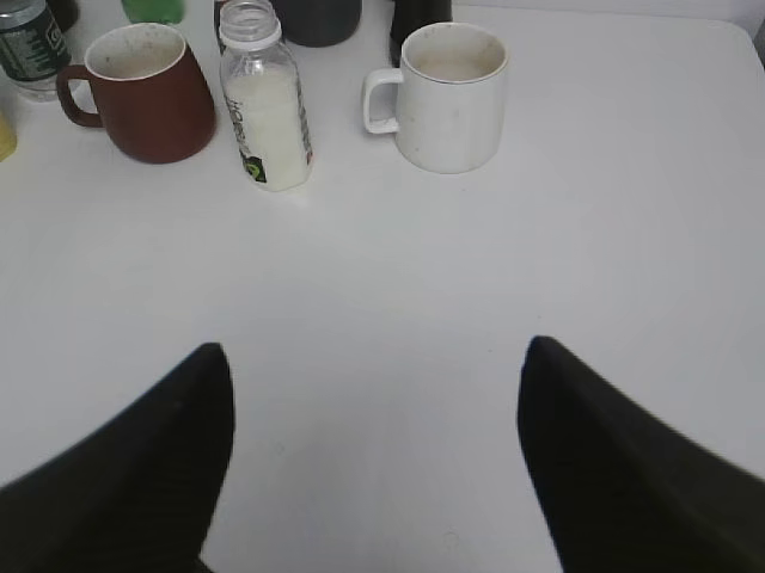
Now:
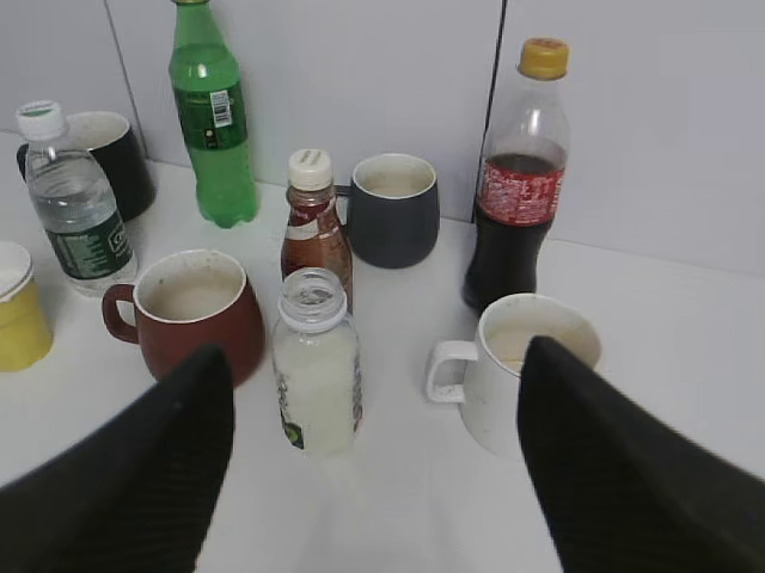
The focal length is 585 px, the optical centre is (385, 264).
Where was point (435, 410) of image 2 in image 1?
[376, 146]
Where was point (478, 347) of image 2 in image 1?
[402, 69]
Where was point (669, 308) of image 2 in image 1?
[573, 46]
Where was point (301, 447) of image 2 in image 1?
[264, 180]
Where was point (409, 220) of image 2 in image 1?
out of view
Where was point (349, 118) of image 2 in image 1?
out of view
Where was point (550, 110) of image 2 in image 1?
out of view
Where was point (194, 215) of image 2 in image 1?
[122, 20]
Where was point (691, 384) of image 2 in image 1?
[590, 100]
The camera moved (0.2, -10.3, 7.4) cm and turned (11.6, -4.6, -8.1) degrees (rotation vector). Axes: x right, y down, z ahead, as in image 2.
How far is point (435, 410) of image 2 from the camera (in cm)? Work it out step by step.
In image 1: (376, 146)
Lens distortion: small
Without the rotation = (376, 146) rotated by (-11.6, 4.6, 8.1) degrees = (431, 269)
Shift in y = 269 - 410 = -141 px
Pixels from centre = 269 - 264 = 5 px
Depth = (focal length * move down - pixels from centre * move ahead) / shift = (585 * (-10.3) - 5 * 7.4) / (-141) = (-6025.5 - 37) / (-141) = -6062.5 / (-141) = 43.0 cm
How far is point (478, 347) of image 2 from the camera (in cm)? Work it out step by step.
In image 1: (402, 69)
Lens distortion: small
Without the rotation = (402, 69) rotated by (-11.6, 4.6, 8.1) degrees = (466, 200)
Shift in y = 200 - 347 = -147 px
Pixels from centre = 200 - 264 = -64 px
Depth = (focal length * move down - pixels from centre * move ahead) / shift = (585 * (-10.3) - (-64) * 7.4) / (-147) = (-6025.5 - (-473.6)) / (-147) = -5551.9 / (-147) = 37.8 cm
